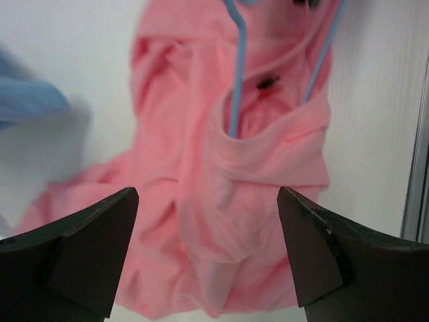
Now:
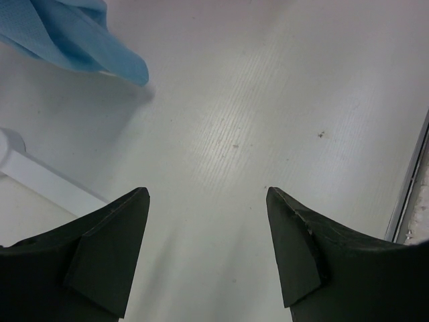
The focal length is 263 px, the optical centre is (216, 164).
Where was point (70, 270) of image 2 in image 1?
on the gripper
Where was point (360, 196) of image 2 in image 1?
[361, 159]
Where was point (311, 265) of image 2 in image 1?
on the gripper
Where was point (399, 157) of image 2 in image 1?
[403, 89]
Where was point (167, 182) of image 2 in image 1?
hidden
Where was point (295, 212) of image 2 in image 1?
on the gripper
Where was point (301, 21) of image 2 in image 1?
out of view
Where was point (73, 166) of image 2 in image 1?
hidden
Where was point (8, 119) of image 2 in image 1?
out of view
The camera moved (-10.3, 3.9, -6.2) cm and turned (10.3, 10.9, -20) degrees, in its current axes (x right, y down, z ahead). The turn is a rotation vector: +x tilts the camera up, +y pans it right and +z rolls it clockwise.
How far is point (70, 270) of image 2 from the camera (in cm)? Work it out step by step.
In image 1: it moves with the camera, so can't triangulate
Estimated depth ≈ 7.2 cm
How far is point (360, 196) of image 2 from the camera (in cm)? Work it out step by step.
In image 1: (361, 159)
Lens distortion: small
With the camera's turn undone = (361, 159) rotated by (-10.3, -10.9, 20) degrees = (291, 244)
Shift in x = 291 - 360 = -69 px
Pixels from centre = 291 - 216 = 75 px
Depth = (focal length · move right - pixels from centre · move ahead) / shift = (263 · (-10.3) - 75 · (-6.2)) / (-69) = (-2708.9 - (-465)) / (-69) = -2243.9 / (-69) = 32.5 cm
